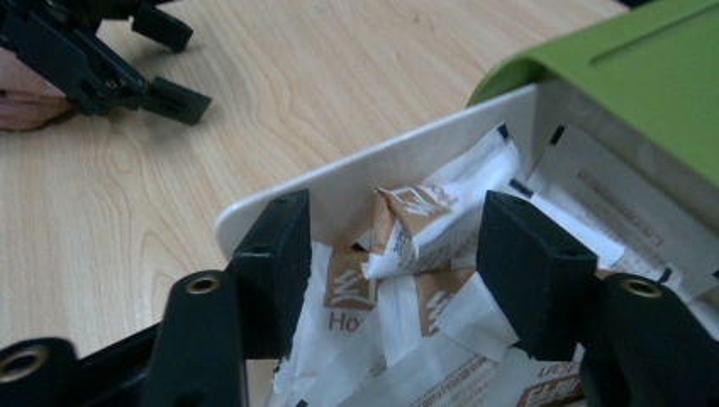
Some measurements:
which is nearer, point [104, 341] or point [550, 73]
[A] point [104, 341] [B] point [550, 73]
B
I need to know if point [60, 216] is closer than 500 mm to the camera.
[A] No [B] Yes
B
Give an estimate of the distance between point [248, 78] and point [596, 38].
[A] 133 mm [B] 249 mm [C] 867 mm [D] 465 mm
B
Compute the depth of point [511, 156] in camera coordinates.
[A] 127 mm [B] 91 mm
A
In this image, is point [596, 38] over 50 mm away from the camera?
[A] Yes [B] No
A
